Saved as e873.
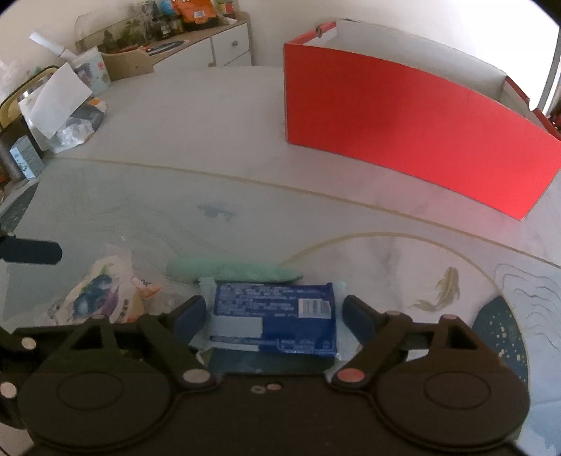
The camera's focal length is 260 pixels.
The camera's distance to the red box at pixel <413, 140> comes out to 193 mm.
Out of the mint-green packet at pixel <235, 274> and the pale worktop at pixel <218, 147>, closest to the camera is the mint-green packet.
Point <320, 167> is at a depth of 236 mm.
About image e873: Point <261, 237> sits 195 mm from the camera.
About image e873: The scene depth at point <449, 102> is 148 mm.
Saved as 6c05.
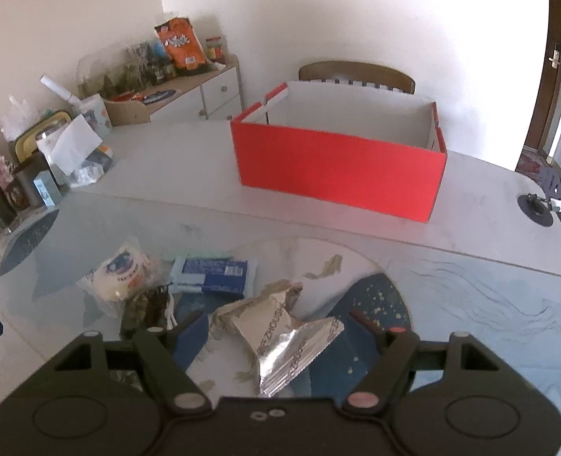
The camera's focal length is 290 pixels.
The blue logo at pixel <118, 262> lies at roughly 288 mm from the camera.
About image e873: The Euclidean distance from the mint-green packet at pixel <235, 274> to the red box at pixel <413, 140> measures 185 mm.
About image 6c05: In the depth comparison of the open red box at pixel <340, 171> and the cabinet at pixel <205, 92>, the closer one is the open red box.
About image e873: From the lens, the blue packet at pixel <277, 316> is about 138 mm away.
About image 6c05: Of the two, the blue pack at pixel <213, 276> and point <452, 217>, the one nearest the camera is the blue pack at pixel <213, 276>.
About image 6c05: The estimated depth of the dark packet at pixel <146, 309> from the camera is 254 mm.
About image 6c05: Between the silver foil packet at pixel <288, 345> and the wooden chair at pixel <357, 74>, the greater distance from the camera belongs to the wooden chair.
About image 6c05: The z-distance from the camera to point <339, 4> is 856 mm.
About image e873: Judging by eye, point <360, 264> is 178 mm from the camera.
